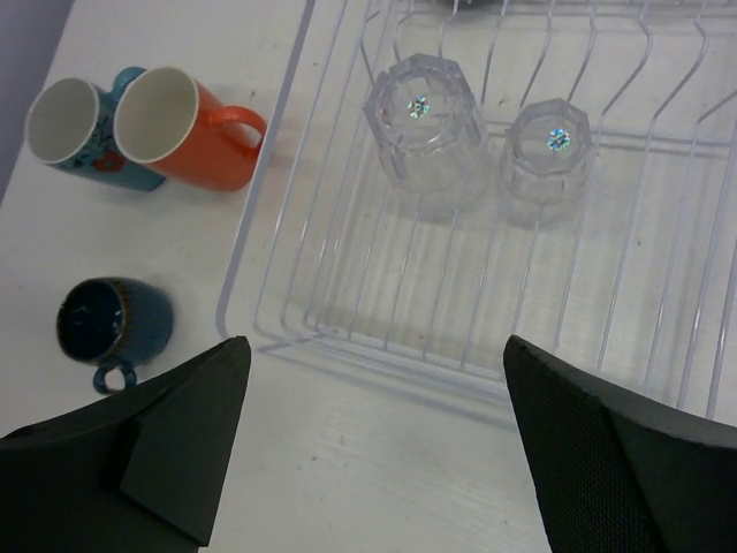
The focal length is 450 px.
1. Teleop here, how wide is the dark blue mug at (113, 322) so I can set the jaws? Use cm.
I'd say 9.3 centimeters.
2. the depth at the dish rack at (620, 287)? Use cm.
Close to 32.4 centimeters.
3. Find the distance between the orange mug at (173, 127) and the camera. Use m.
Approximately 0.390 meters.
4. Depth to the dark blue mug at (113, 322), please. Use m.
Looks like 0.416 meters.
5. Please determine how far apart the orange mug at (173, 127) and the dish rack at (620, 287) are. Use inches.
That's roughly 15.1 inches.
